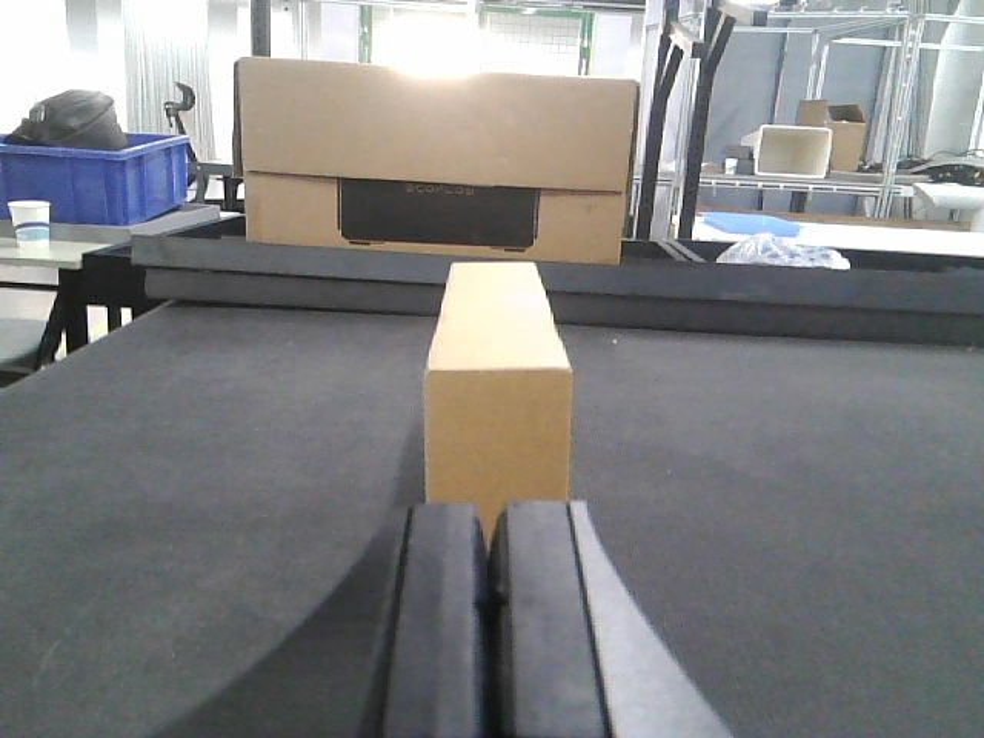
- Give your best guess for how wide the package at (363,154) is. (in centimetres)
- 20.7 centimetres
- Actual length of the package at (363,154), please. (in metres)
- 0.478 metres
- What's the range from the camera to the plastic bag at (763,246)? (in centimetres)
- 178.3 centimetres
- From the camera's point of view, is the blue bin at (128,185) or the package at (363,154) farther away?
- the blue bin
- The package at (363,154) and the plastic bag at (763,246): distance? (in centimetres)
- 118.9 centimetres
